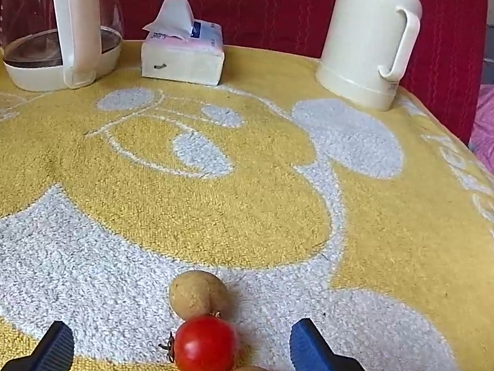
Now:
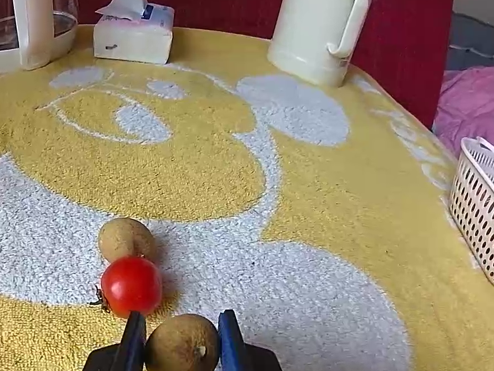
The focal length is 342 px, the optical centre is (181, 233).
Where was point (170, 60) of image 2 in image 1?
[221, 81]
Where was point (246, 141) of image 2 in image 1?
[308, 175]
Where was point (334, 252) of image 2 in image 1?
[399, 299]
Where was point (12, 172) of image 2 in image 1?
[64, 207]
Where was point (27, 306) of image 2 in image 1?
[91, 364]
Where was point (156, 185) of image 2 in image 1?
[222, 227]
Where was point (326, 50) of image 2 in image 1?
[377, 72]
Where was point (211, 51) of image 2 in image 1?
[261, 71]
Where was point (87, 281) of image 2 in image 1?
[156, 336]
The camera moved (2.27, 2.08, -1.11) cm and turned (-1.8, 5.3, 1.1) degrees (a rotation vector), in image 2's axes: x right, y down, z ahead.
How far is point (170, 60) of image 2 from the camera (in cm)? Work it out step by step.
Same point in image 1: (221, 81)
Lens distortion: too large to triangulate
Depth ≈ 38.4 cm
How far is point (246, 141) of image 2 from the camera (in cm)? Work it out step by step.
Same point in image 1: (308, 175)
Lens distortion: too large to triangulate
Depth ≈ 28.1 cm
